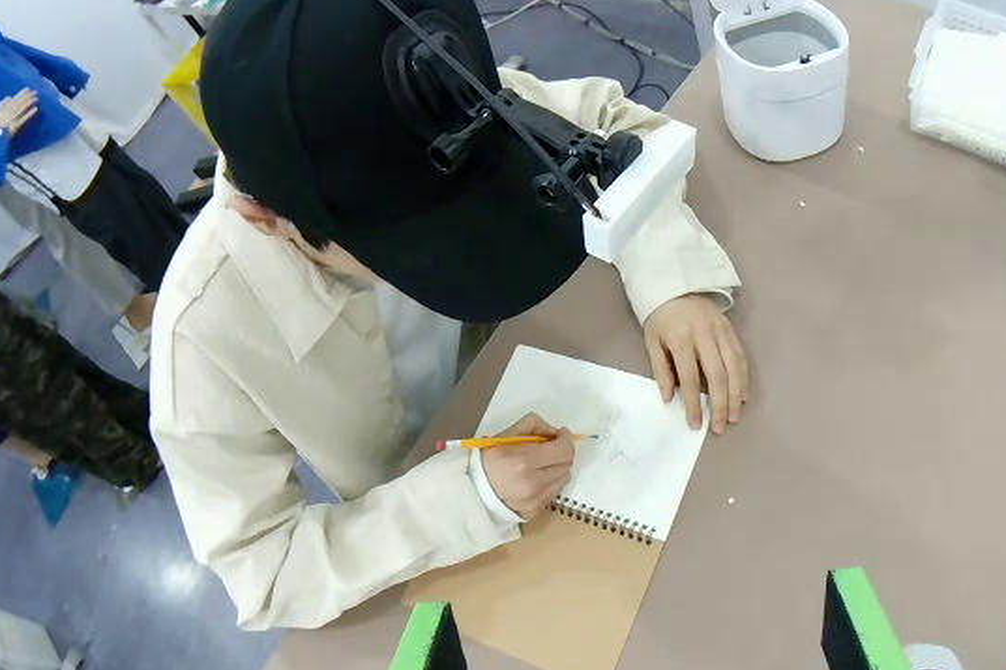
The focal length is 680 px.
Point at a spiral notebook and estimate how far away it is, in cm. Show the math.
Position in the image: (600, 502)
Edge pixels: (501, 650), (623, 372)
Size in pixels = sqrt((623 - 501)**2 + (650 - 372)**2) = 304 px
Actual size ~ 27.9 cm
Distance = focal length * actual size / size in pixels = 680 * 27.9 / 304 = 62.4 cm
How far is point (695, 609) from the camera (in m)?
0.541
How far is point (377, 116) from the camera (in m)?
0.292
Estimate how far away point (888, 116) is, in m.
0.694
